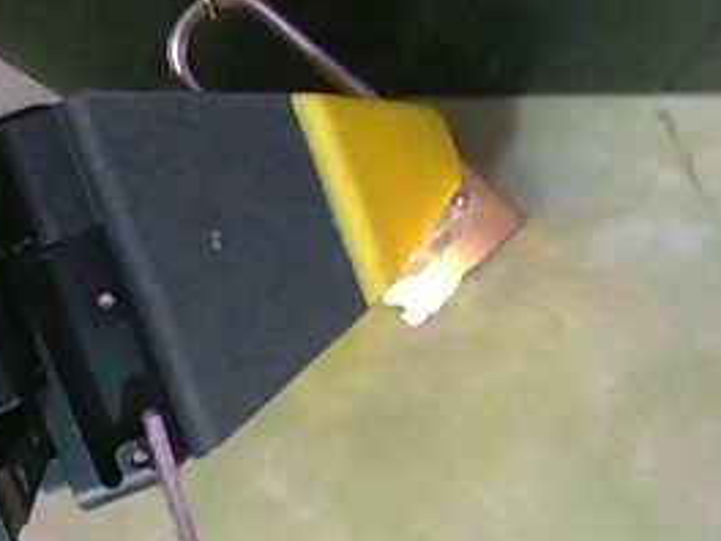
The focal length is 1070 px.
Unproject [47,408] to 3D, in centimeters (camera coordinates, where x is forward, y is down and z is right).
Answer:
(15.4, 2.0, -4.6)

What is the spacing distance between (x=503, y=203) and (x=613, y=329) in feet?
0.105

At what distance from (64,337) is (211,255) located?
25 millimetres

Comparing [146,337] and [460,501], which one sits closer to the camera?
[146,337]

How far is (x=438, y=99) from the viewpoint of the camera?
23.4 cm

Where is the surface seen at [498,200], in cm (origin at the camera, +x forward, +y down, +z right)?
(20.8, -1.3, 2.6)

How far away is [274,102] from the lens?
16.0 centimetres

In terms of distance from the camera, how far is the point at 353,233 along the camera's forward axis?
16.7cm

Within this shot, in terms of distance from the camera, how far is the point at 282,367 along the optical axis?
6.42 inches

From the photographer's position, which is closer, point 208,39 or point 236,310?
point 236,310

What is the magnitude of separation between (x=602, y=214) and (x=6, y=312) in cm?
11.2

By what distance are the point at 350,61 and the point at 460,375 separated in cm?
6.9

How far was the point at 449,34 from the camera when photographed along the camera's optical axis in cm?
20.0

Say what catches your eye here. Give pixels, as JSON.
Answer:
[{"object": "key", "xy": [181, 539]}]

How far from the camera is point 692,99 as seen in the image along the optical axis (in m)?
0.203

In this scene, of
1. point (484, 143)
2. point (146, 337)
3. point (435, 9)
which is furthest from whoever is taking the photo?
point (484, 143)

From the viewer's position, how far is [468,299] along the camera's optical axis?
0.700 feet

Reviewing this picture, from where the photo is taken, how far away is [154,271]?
0.503ft
